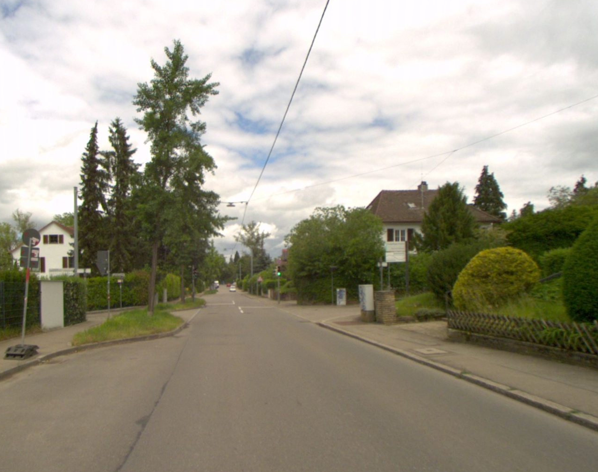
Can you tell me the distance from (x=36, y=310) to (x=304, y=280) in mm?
21634

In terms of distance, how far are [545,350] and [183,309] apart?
24.9 metres

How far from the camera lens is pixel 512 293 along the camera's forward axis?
40.5ft

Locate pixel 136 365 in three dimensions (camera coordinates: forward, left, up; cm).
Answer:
(849, 357, -280)

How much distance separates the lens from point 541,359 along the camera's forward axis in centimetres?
857

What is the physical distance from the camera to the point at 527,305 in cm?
1188

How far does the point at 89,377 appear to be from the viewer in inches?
290

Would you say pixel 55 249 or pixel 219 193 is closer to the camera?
pixel 219 193

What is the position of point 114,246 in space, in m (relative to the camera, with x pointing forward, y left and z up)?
(31.30, 14.59, -0.77)

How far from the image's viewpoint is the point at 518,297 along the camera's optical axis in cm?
1246

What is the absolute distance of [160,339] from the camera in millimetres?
12515

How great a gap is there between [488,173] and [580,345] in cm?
5728

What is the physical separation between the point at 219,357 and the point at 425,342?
216 inches

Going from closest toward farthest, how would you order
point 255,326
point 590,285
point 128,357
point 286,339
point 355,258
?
1. point 590,285
2. point 128,357
3. point 286,339
4. point 255,326
5. point 355,258

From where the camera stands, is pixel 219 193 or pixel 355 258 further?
pixel 355 258

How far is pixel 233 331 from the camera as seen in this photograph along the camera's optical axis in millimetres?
15100

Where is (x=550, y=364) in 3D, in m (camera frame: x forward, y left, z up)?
(8.29, -4.35, -2.35)

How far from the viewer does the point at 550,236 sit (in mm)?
31649

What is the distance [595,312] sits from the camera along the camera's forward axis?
8271 millimetres

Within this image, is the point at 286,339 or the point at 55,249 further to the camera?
the point at 55,249

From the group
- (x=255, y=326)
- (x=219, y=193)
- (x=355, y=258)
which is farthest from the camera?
(x=355, y=258)

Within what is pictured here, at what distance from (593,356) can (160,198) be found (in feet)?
42.9

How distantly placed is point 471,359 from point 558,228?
85.5 ft
